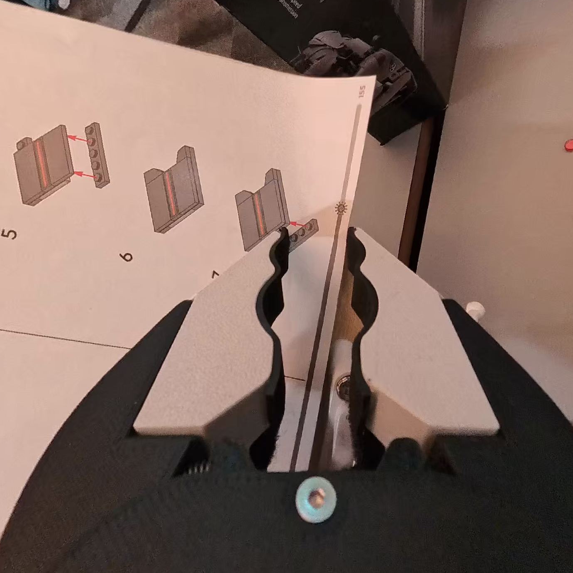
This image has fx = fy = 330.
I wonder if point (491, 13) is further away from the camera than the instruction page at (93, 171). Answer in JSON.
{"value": true}

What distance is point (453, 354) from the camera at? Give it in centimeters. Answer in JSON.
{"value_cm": 7.5}

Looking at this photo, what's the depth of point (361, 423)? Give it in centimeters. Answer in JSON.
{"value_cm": 7.7}

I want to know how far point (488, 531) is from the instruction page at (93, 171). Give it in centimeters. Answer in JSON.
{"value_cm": 16.2}

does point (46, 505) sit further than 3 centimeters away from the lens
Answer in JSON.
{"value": true}

